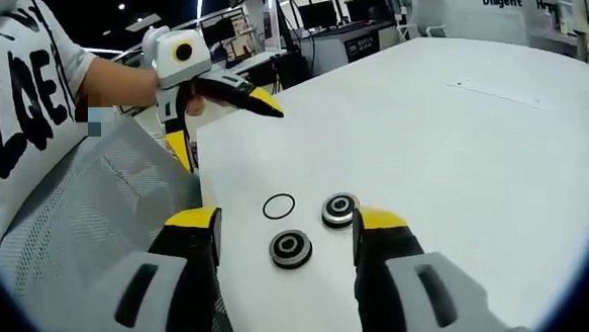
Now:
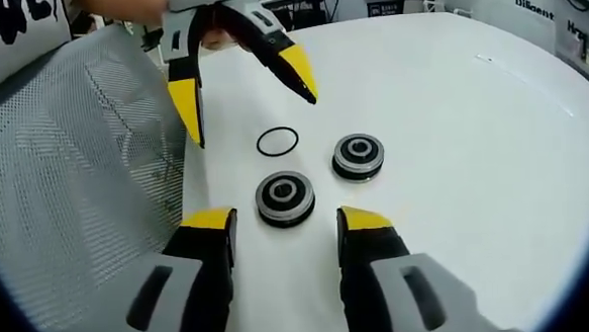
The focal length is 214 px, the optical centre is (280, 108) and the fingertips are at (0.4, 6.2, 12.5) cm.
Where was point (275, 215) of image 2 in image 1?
[284, 260]
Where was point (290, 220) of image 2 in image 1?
[295, 263]
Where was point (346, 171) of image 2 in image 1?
[334, 223]
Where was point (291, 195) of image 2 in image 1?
[294, 247]
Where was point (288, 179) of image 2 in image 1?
[290, 236]
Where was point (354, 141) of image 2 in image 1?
[337, 200]
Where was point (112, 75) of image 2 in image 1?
[127, 161]
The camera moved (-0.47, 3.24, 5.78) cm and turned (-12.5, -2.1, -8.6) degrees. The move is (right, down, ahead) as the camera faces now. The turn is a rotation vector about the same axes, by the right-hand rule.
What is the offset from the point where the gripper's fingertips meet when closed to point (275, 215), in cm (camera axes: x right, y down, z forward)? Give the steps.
In image 1: (284, 260)
Lens distortion: too large to triangulate
Depth by eye ≈ 13.2 cm
Right of the camera ≈ -0.3 cm
Down from the camera ≈ 7.2 cm
Offset = (right, down, depth) − fingertips = (-0.3, 7.2, 13.2) − (0.4, 6.2, 12.5) = (-0.7, 1.0, 0.7) cm
Between the fingers? maybe
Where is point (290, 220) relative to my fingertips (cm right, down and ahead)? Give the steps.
In image 1: (295, 263)
Lens distortion: too large to triangulate
Depth by eye ≈ 13.1 cm
Right of the camera ≈ 0.7 cm
Down from the camera ≈ 7.6 cm
Offset = (right, down, depth) − fingertips = (0.7, 7.6, 13.1) − (0.4, 6.2, 12.5) = (0.3, 1.4, 0.6) cm
Between the fingers? maybe
